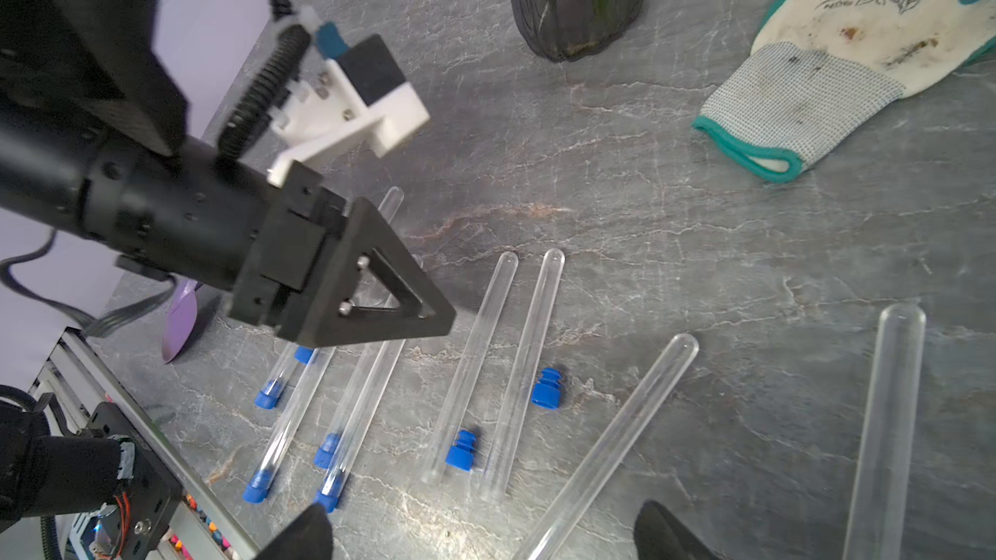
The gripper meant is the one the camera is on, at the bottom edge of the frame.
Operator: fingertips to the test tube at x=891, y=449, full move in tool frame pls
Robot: Right: 176mm, down: 30mm and forward: 57mm.
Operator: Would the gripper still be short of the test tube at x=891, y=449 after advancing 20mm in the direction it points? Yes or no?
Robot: Yes.
